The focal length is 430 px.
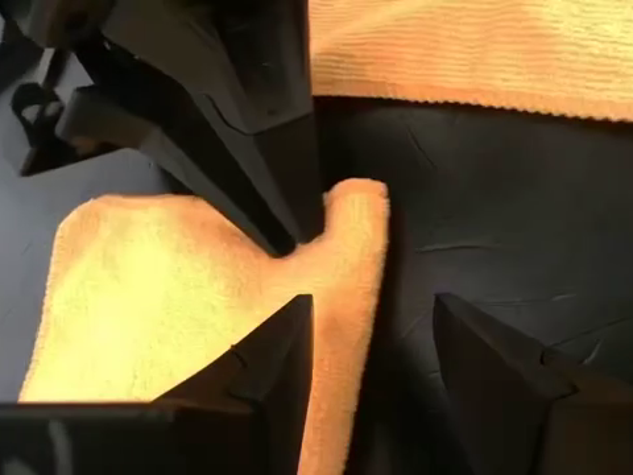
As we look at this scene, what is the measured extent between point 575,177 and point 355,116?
2.93 inches

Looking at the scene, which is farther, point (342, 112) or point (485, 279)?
point (342, 112)

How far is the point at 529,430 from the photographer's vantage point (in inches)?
2.45

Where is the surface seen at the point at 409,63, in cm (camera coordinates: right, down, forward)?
(3.0, -5.6, 13.7)

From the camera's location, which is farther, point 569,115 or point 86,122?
point 86,122

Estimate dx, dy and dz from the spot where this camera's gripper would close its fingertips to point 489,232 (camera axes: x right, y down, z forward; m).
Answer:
(0.032, -0.021, 0.006)

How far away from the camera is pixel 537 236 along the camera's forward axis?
0.108 meters

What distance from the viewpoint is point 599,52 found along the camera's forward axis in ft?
0.341

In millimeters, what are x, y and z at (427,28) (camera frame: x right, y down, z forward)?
(36, -67, 134)

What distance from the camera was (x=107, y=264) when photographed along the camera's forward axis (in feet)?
0.659

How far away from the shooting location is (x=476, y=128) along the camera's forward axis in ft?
0.416

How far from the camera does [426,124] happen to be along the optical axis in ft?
0.446

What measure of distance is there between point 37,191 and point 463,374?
269mm

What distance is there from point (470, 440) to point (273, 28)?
0.124 meters

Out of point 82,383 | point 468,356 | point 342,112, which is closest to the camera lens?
point 468,356

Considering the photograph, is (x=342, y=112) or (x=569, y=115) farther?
(x=342, y=112)

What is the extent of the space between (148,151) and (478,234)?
11.6cm

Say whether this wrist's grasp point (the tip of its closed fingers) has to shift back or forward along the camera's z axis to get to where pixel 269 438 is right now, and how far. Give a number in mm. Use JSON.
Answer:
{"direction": "back", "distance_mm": 46}

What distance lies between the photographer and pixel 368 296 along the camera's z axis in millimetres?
127

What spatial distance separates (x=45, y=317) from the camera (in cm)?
20.8

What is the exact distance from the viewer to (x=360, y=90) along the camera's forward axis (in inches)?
5.87

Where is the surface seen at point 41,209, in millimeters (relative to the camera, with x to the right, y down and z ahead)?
(-158, -16, 251)

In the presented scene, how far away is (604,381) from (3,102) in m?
0.429

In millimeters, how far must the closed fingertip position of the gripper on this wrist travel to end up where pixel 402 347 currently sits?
15

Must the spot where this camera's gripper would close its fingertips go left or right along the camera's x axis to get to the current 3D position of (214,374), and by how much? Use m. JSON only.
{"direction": "left", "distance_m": 0.031}

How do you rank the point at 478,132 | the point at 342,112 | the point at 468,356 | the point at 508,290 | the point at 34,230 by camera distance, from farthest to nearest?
the point at 34,230 > the point at 342,112 > the point at 478,132 > the point at 508,290 > the point at 468,356

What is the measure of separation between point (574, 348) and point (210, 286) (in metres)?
0.126
